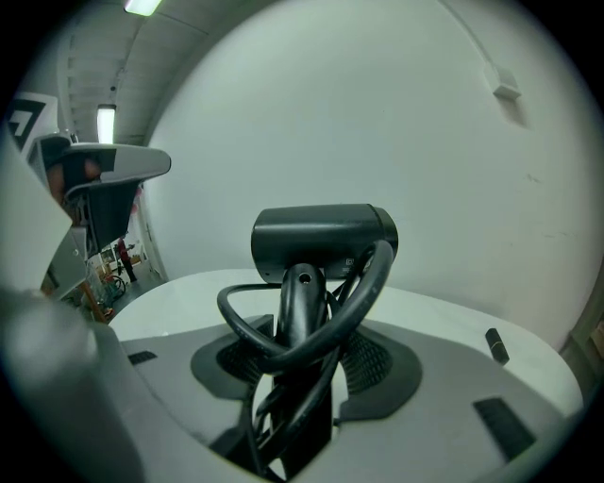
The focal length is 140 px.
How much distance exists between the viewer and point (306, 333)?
0.083m

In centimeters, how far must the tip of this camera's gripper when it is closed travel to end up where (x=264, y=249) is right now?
5.3

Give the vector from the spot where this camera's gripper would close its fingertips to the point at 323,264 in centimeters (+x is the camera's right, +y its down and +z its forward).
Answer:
(2.2, -3.6, 0.1)

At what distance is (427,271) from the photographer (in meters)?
0.307

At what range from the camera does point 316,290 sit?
0.097 meters

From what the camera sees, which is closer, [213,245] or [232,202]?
[232,202]

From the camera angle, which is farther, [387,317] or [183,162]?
[183,162]

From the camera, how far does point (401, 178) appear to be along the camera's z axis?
281 mm

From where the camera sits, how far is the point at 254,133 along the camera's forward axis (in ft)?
1.334

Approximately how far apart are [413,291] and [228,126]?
2.860ft

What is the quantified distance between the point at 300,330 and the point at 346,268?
2.23 inches

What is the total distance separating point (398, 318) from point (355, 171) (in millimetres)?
358

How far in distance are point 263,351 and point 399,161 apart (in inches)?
16.05

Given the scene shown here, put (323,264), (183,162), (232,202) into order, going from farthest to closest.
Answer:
1. (183,162)
2. (232,202)
3. (323,264)

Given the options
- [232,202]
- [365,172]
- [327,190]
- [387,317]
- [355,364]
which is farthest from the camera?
[232,202]

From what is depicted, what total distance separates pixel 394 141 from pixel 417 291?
40.0cm

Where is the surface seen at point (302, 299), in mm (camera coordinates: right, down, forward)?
(-1, 39, 94)

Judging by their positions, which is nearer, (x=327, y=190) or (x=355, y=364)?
(x=355, y=364)

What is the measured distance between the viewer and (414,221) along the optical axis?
294 millimetres

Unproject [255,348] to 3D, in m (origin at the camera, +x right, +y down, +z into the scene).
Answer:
(-0.026, 0.058, 0.065)

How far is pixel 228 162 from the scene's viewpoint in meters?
0.489

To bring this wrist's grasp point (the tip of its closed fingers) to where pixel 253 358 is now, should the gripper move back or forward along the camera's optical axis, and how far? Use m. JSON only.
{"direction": "back", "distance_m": 0.036}

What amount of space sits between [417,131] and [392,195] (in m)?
0.174

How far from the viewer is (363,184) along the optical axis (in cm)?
32.4

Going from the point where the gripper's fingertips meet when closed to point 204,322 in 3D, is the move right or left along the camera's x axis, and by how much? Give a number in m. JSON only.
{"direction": "left", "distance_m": 0.239}

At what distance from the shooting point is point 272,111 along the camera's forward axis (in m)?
0.358

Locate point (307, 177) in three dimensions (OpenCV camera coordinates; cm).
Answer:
(1.0, -18.2, 38.0)
